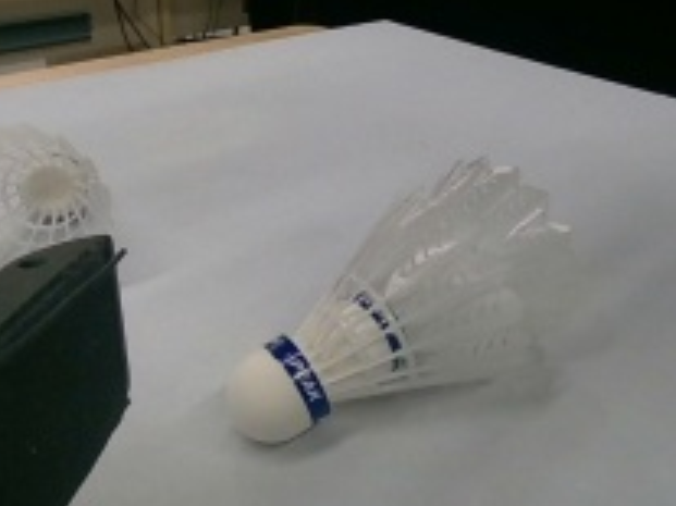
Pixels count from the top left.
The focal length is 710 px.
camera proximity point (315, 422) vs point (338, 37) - point (315, 422)
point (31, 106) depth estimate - 428 mm
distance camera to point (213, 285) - 277 mm
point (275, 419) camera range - 199 mm
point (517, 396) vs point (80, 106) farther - point (80, 106)
